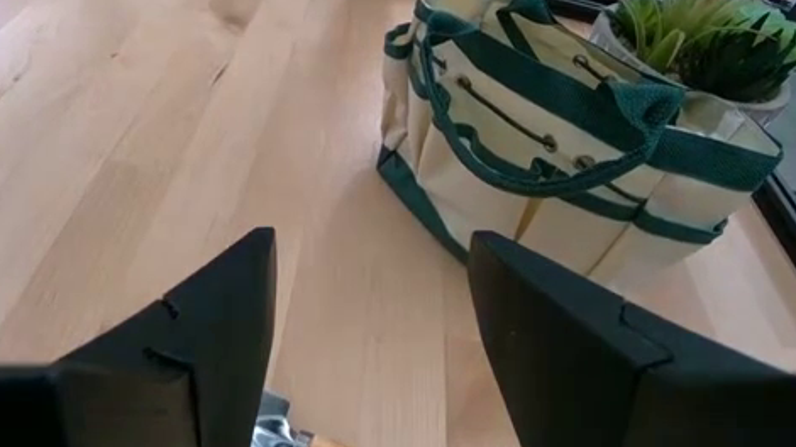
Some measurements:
Q: Pushed sideways the long way to the frame's border, which border does the white pot located at (776,105) hit, left or right?
A: left
Q: Where should a text box go to avoid covering the bag located at (558,149), left or right?
A: left
Q: Which side of the image centre has room free of the bag located at (558,149), left or right?
A: left
